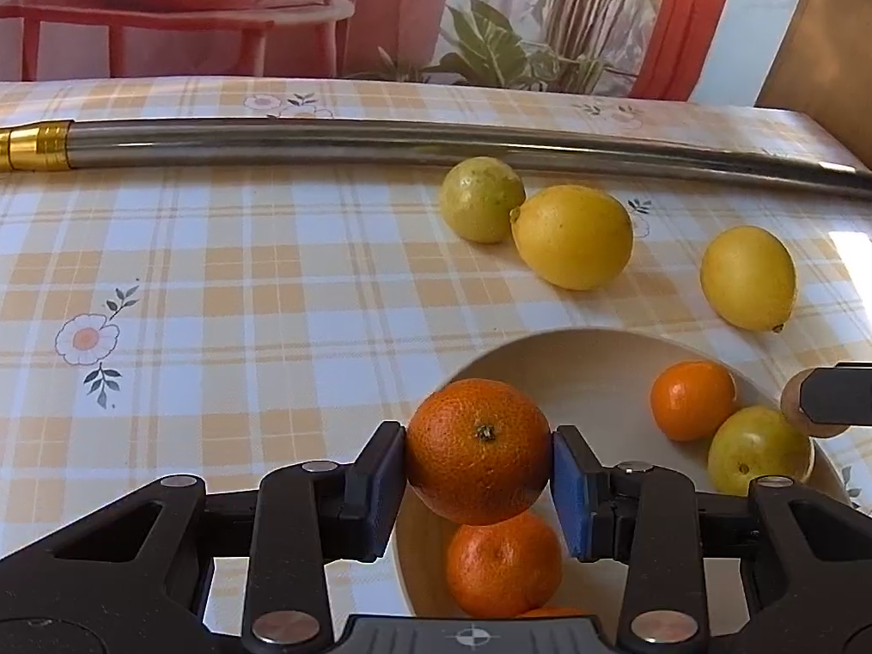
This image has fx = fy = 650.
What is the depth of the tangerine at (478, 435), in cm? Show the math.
Real span ≈ 3.4 cm
Opposite edges: (478, 379), (478, 524)
Span in pixels = 524 − 379 = 145 px
Depth = focal length × real span / span in pixels = 650 × 3.4 / 145 = 15.2 cm
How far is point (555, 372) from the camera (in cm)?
27.8
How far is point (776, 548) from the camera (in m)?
0.073
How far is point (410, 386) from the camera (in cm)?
27.6
